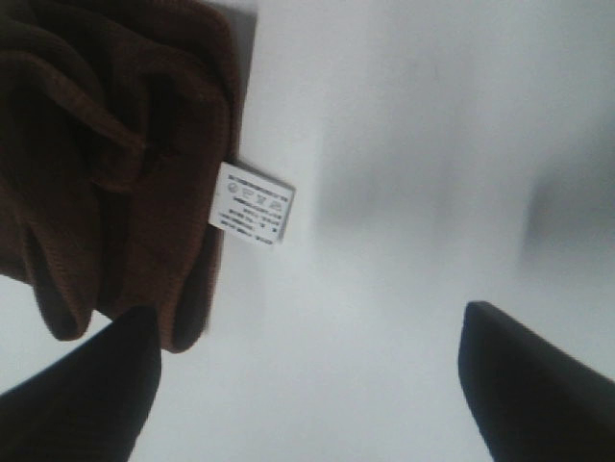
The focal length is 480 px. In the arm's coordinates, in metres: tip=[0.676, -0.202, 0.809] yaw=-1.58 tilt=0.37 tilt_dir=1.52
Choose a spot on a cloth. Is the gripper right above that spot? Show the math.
Cloth: at (118, 89)
Spot straight below the gripper: (358, 258)
Offset right in the image: about -0.083 m
Offset up in the image: about 0.053 m
Image right, in the arm's axes = (cos(yaw), sin(yaw)) = (cos(-1.58), sin(-1.58)) = (-0.009, -1.000)
Image up, in the arm's axes = (-sin(yaw), cos(yaw)) = (1.000, -0.009)
Move = offset right * image right + offset up * image up = -0.083 * (-0.009, -1.000) + 0.053 * (1.000, -0.009) = (0.054, 0.083) m
New position = tip + move = (0.676, -0.202) + (0.054, 0.083) = (0.730, -0.119) m
Length of the move = sqrt(0.054^2 + 0.083^2) = 0.099 m
Lined up (within 0.02 m)? 0.099 >= 0.02, so no
